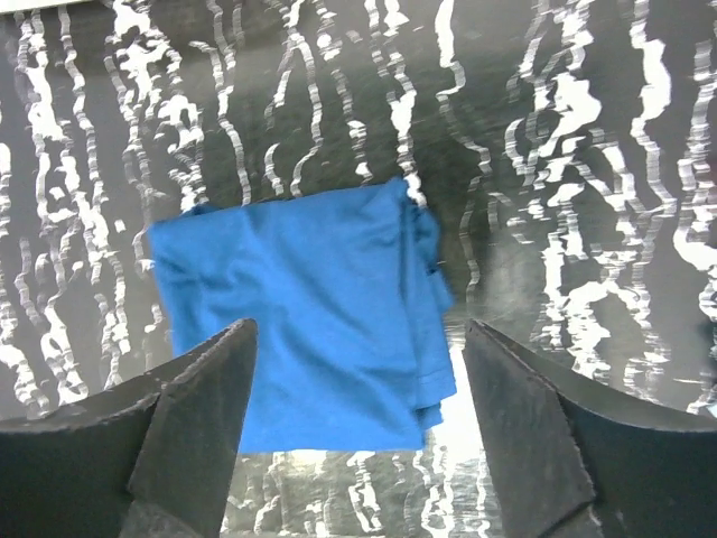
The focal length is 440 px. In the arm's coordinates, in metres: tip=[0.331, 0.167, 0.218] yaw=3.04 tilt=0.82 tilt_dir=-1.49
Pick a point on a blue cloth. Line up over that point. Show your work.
Blue cloth: at (334, 271)
Spot straight below the gripper: (407, 282)
Offset right in the image ≈ -0.055 m
Offset up in the image ≈ 0.008 m
Image right, in the arm's axes = (cos(yaw), sin(yaw)) = (cos(3.04), sin(3.04)) = (-0.995, 0.101)
Image up, in the arm's axes = (-sin(yaw), cos(yaw)) = (-0.101, -0.995)
Move = offset right * image right + offset up * image up = -0.055 * (-0.995, 0.101) + 0.008 * (-0.101, -0.995) = (0.054, -0.014) m
Goal = tip + move = (0.331, 0.167) + (0.054, -0.014) = (0.385, 0.153) m
Distance to move = sqrt(0.054^2 + (-0.014)^2) = 0.056 m
Lined up to begin with (within 0.02 m)? 0.056 >= 0.02, so no
